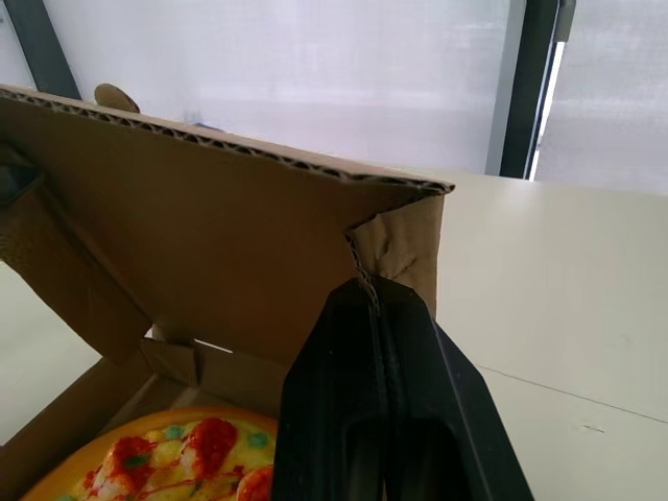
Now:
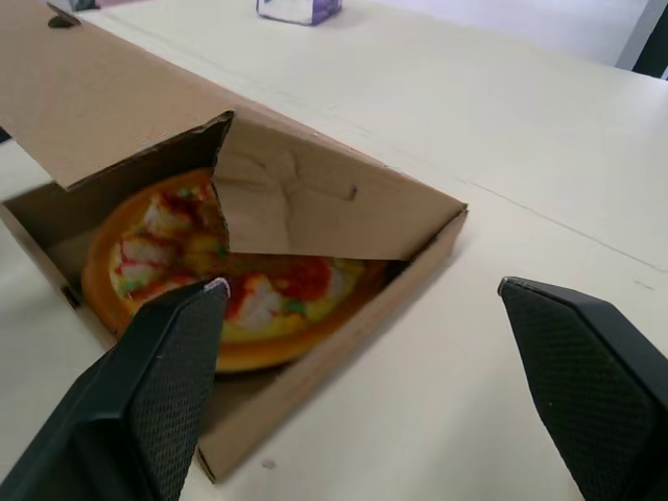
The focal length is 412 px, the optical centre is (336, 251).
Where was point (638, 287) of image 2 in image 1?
[595, 438]
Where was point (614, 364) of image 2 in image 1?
on the gripper
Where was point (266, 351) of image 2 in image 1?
out of view
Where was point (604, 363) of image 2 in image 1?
on the gripper
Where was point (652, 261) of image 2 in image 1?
[595, 397]
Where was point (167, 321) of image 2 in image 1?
on the gripper
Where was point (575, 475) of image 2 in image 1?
on the gripper
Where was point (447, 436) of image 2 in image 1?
out of view
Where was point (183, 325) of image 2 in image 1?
on the gripper
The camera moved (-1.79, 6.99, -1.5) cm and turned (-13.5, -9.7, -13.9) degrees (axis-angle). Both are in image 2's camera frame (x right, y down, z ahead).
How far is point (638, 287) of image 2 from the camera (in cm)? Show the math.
Match in image 1: (595, 438)
Lens distortion: small
With the camera's turn undone = (595, 438) rotated by (13.5, 9.7, 13.9) degrees = (627, 410)
Disparity in y = 410 − 287 = 123 px
Pixels from centre = 410 − 251 = 159 px
Depth = (focal length × move down − pixels from centre × move ahead) ÷ disparity = (412 × 6.99 − 159 × (-1.5)) ÷ 123 = (2879.88 − (-238.5)) ÷ 123 = 3118.38 ÷ 123 = 25.4 cm
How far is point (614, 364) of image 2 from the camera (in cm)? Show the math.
Match in image 1: it moves with the camera, so can't triangulate
Depth ≈ 6.2 cm
